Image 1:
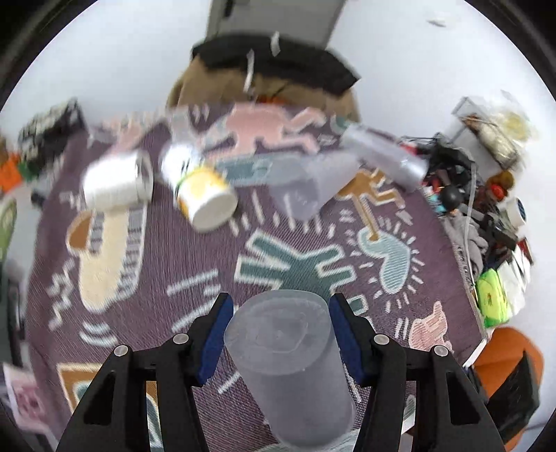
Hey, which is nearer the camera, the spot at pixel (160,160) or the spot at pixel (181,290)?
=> the spot at pixel (181,290)
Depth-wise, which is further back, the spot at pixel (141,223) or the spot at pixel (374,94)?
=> the spot at pixel (374,94)
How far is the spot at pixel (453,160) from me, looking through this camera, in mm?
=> ~401 millimetres
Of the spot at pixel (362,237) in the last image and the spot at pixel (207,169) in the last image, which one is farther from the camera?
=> the spot at pixel (362,237) in the last image
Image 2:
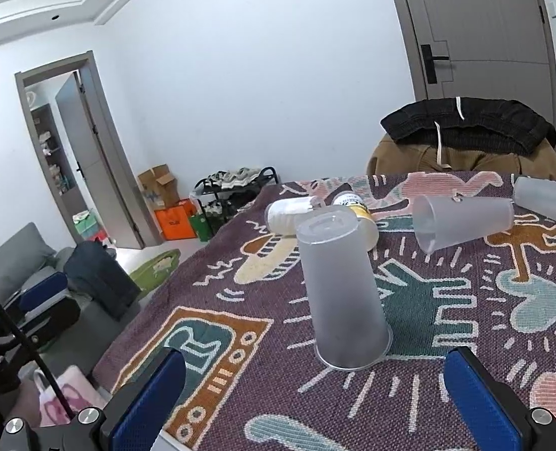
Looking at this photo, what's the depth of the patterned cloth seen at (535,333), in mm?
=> ~226 millimetres
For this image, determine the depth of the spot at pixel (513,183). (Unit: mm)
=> ~476 millimetres
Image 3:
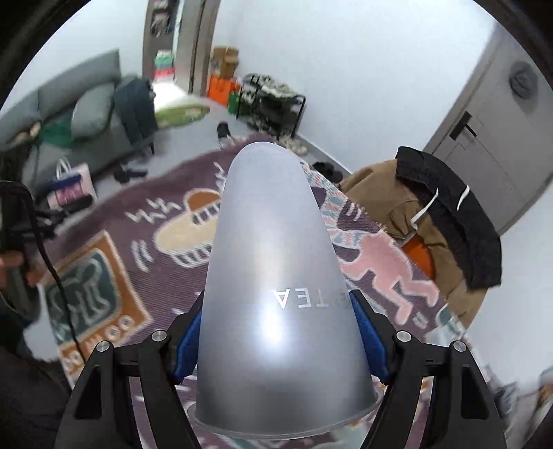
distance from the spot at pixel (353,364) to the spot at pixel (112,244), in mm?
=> ~370 millimetres
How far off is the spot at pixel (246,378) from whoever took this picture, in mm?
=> ~64 millimetres
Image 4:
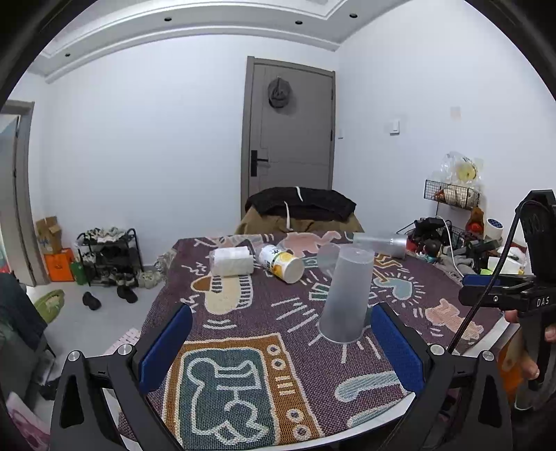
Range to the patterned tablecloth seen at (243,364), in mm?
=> ~269 millimetres
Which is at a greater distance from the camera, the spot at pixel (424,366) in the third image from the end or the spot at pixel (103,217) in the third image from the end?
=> the spot at pixel (103,217) in the third image from the end
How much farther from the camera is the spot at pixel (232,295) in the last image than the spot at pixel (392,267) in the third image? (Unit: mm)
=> 68 millimetres
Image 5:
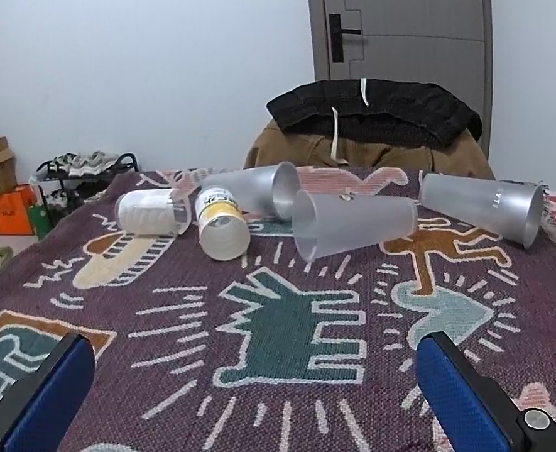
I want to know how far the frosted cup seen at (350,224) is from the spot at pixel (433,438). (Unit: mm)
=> ~263 millimetres
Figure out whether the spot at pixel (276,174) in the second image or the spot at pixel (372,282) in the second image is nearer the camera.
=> the spot at pixel (372,282) in the second image
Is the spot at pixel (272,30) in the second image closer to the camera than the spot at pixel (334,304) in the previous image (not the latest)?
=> no
